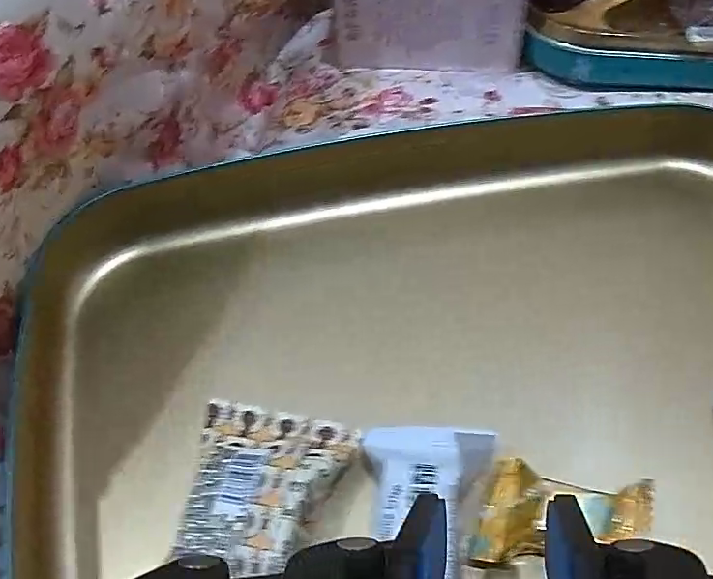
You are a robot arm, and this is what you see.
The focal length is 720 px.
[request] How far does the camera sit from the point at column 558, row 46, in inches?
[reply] 13.7 in, roughly.
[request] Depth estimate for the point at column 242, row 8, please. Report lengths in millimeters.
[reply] About 341 mm from the camera.
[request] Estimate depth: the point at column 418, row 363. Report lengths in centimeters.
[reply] 25.5 cm, roughly.
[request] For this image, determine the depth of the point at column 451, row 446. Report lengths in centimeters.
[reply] Roughly 21.6 cm from the viewpoint.
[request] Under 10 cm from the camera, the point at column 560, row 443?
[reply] No.
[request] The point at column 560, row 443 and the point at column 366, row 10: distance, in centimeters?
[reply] approx 24.1 cm
